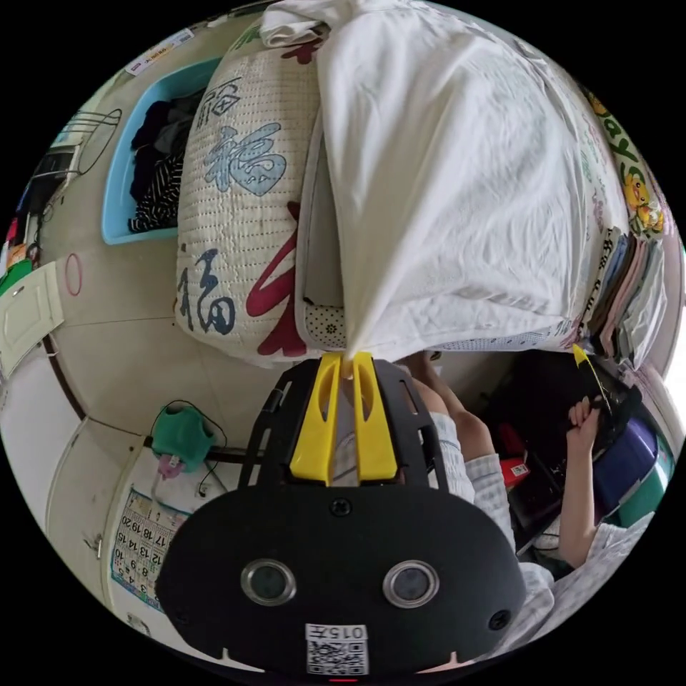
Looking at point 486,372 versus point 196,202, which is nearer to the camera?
point 196,202

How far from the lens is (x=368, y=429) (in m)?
0.07

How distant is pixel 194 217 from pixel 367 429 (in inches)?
9.03

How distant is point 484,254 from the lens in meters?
0.17

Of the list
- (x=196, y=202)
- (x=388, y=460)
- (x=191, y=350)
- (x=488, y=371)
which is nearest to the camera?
(x=388, y=460)

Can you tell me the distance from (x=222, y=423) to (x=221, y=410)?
0.352ft

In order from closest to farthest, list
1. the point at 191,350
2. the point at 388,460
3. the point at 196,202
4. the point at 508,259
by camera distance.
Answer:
the point at 388,460 → the point at 196,202 → the point at 508,259 → the point at 191,350

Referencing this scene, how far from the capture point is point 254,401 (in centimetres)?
88.0

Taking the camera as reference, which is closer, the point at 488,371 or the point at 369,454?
the point at 369,454

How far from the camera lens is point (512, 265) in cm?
18.5

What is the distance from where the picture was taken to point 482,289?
19.5 centimetres

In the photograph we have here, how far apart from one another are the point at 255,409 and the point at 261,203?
37.31 inches

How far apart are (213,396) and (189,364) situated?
0.20m

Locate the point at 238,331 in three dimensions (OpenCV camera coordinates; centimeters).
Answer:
(-11.2, -2.0, 19.0)

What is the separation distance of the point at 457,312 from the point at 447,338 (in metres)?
0.04

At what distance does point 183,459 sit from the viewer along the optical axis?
68.1cm

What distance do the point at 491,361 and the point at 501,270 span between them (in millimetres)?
1148

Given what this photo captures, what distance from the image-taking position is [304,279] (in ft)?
0.56

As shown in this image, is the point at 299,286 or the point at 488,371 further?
the point at 488,371

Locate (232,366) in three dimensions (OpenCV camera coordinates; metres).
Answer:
(-0.479, 0.066, 0.764)

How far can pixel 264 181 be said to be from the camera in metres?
0.13

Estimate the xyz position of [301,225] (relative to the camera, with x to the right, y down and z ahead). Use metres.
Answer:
(-0.040, -0.109, 0.153)

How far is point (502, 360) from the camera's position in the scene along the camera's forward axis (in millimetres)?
1080
